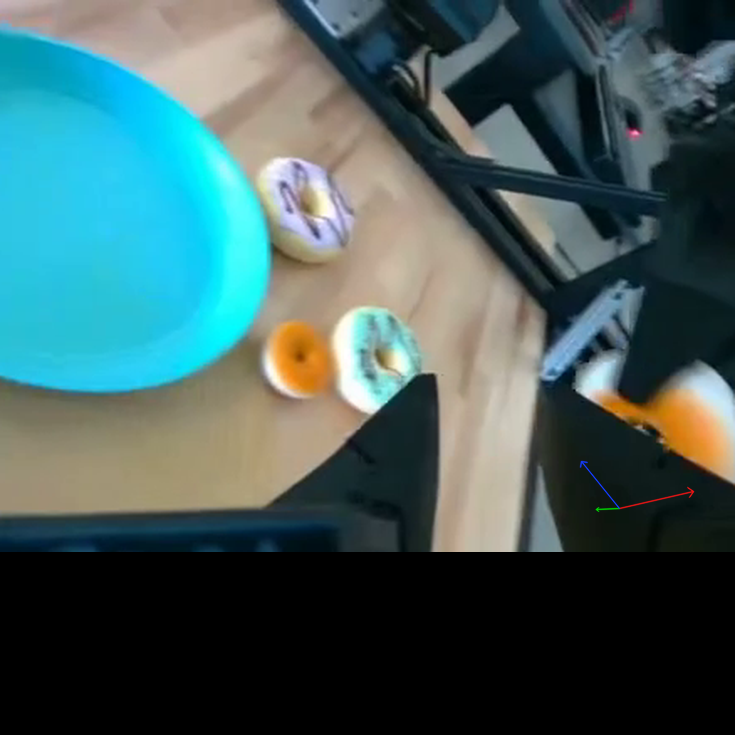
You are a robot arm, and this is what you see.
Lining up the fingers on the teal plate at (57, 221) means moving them 216 mm left and 2 mm up.
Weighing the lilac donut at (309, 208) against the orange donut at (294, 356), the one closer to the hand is the orange donut.
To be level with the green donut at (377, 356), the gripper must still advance 257 mm.
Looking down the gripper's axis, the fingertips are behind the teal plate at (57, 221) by 186 mm.
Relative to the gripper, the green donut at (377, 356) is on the left.
